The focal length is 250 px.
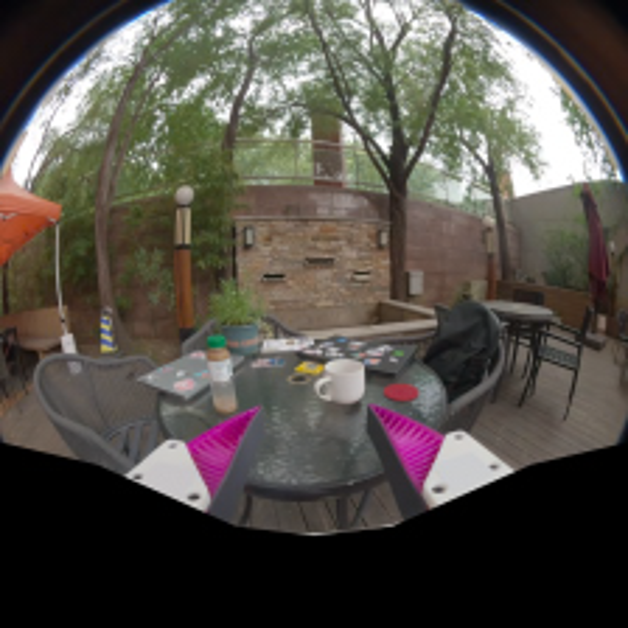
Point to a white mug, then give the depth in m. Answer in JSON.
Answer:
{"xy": [343, 379], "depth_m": 0.508}

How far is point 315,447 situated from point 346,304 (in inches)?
147.59

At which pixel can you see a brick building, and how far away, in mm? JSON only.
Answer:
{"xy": [315, 253], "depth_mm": 3752}

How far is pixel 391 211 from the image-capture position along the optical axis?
13.610 feet

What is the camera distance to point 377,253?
414.1 centimetres

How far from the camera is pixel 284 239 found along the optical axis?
3.55 m

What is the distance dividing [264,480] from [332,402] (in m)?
0.27

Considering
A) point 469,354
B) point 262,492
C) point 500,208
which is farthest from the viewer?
point 500,208

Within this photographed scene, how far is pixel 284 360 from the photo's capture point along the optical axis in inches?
32.15

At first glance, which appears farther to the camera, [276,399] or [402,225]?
[402,225]

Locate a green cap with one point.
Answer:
(217, 340)

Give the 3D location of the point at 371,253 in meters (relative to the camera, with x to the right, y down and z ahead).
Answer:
(0.992, -1.029, 4.101)

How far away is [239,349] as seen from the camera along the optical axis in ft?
2.73

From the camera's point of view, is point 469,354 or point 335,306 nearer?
point 469,354

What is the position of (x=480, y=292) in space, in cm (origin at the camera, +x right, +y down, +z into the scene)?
(443.7, -53.4, 542.8)

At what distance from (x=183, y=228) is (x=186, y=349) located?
76.49 inches

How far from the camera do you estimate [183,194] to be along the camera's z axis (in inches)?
88.60

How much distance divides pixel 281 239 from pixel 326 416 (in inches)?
132.55

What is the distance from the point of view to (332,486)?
0.928ft

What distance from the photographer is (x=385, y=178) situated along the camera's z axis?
3.97 metres

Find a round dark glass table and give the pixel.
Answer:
(295,463)
